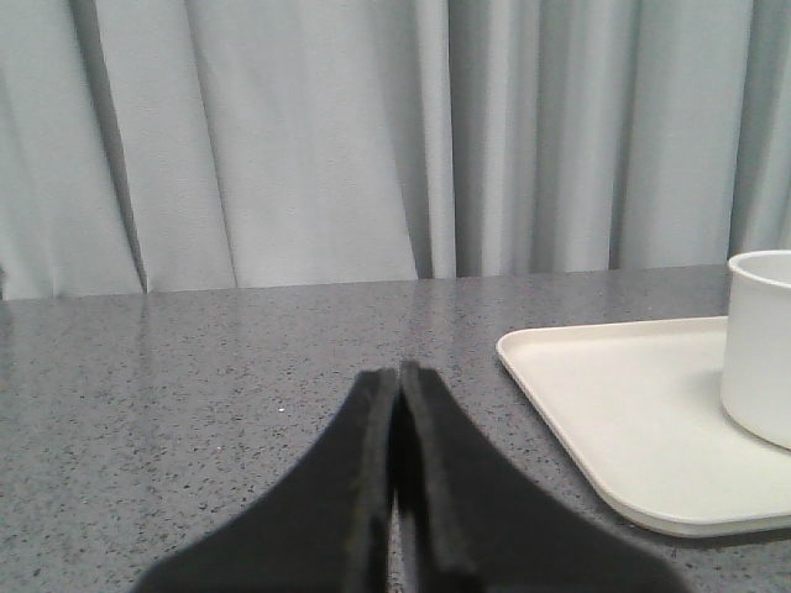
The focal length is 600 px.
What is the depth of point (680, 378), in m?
0.395
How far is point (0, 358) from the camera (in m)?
0.464
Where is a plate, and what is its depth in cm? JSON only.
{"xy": [618, 408], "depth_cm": 35.9}
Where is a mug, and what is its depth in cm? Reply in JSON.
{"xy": [761, 346], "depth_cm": 30.5}
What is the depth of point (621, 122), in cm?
65.8
